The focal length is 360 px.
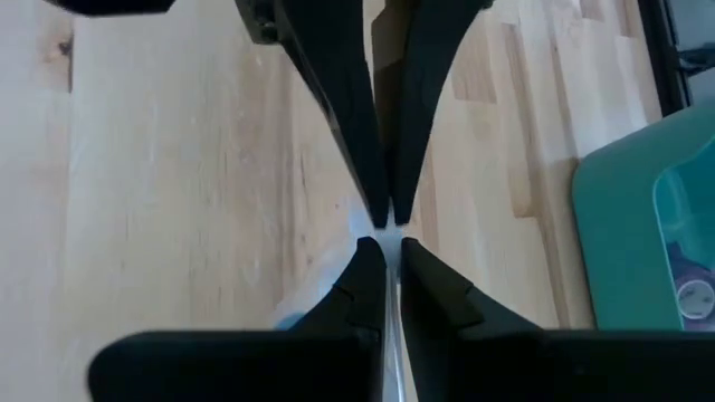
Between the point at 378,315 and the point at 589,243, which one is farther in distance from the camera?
the point at 589,243

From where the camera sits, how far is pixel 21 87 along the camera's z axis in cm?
20.3

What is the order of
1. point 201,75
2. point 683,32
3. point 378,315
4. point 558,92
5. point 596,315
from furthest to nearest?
point 683,32 > point 558,92 > point 596,315 > point 201,75 > point 378,315

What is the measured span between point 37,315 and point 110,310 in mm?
33

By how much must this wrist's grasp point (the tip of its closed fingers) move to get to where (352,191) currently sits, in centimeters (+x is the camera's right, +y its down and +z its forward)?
(-1.3, -2.4, 14.7)

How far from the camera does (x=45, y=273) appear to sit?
19.2 centimetres

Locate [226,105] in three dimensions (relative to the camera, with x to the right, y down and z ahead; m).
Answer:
(-0.086, -0.062, 0.238)

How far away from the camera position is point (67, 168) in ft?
0.667

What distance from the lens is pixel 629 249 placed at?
0.275 meters

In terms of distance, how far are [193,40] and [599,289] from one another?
36.5cm

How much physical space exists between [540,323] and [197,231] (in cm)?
26.5

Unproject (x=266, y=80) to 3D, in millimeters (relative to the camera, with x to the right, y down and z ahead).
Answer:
(-62, -82, 250)

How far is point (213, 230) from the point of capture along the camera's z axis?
223mm

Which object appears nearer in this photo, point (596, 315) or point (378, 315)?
point (378, 315)

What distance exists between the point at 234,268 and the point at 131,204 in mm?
70

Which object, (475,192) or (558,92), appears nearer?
(475,192)

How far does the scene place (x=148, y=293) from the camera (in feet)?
0.675

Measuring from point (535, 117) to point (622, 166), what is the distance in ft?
0.261

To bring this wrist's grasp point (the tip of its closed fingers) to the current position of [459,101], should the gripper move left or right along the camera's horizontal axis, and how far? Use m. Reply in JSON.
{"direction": "right", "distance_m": 0.075}

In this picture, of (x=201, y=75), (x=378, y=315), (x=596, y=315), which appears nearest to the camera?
(x=378, y=315)

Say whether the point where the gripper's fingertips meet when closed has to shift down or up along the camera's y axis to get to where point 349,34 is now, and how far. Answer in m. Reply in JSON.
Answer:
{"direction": "up", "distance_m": 0.059}

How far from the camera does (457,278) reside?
3.08 inches

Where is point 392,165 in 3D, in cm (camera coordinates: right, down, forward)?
(1.0, -1.0, 10.5)

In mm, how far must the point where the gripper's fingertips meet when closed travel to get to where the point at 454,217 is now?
182

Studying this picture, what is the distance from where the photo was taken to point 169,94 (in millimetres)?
228

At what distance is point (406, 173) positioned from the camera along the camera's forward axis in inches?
4.14
